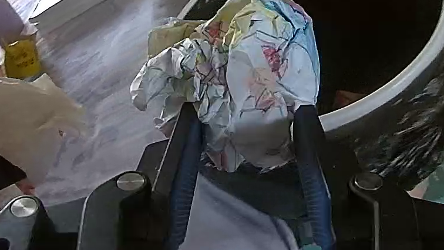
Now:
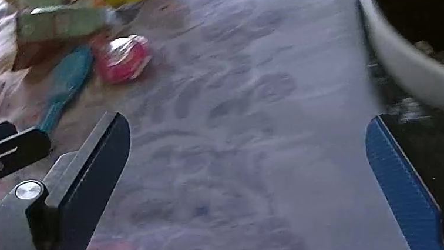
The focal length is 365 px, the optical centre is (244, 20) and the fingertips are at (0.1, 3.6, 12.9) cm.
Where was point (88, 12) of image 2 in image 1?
out of view
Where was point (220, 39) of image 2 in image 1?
[81, 102]
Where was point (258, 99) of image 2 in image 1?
[97, 148]
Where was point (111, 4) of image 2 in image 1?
[16, 78]
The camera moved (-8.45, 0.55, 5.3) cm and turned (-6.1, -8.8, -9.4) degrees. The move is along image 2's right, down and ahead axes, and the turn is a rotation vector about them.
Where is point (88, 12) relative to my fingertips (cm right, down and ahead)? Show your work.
Same point in image 1: out of view, so can't triangulate
Depth ≈ 31.8 cm
Right of the camera ≈ -14.6 cm
Down from the camera ≈ -0.7 cm
Offset = (right, down, depth) − fingertips = (-14.6, -0.7, 31.8) − (0.1, 3.6, 12.9) = (-14.7, -4.3, 18.9) cm
Would the fingertips close on that exact spot? no
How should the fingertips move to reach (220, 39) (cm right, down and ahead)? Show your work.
Same point in image 1: (81, 102)
Lens distortion: too large to triangulate
Depth ≈ 25.4 cm
Right of the camera = (x − centre x) × depth / focal length = (220 − 244) × 25.4 / 365 = -1.7 cm
Down from the camera = (y − centre y) × depth / focal length = (39 − 20) × 25.4 / 365 = 1.3 cm
Offset = (right, down, depth) − fingertips = (-1.7, 1.3, 25.4) − (0.1, 3.6, 12.9) = (-1.8, -2.3, 12.5) cm
Would the fingertips close on that exact spot? no
